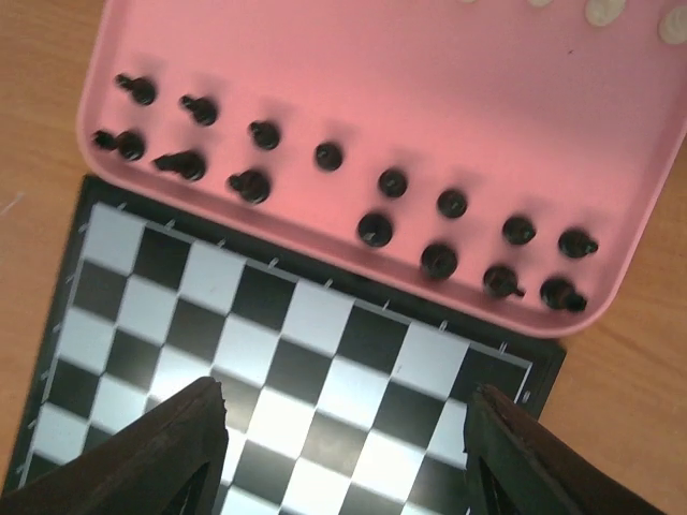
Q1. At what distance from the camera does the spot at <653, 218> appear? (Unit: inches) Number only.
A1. 8.4

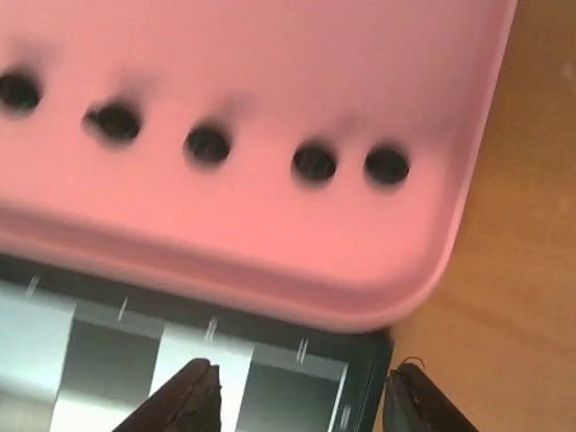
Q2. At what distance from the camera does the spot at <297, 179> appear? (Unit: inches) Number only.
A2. 7.0

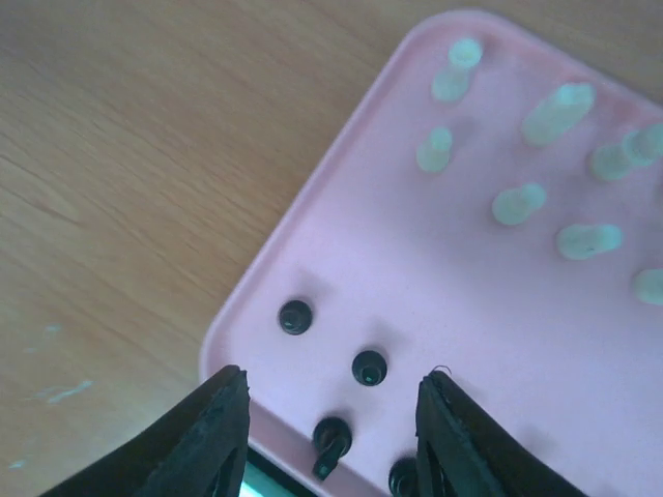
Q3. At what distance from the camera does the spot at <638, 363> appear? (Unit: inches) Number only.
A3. 7.0

